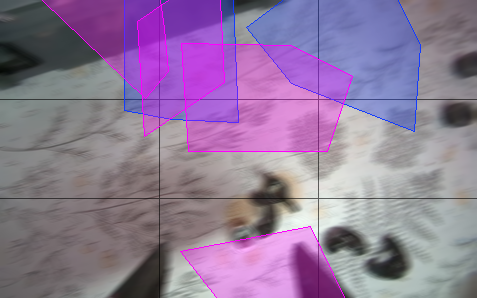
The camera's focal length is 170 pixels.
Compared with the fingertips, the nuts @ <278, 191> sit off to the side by 4.4 cm right.
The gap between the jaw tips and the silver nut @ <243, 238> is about 6.5 cm.
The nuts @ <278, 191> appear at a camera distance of 15.4 cm.
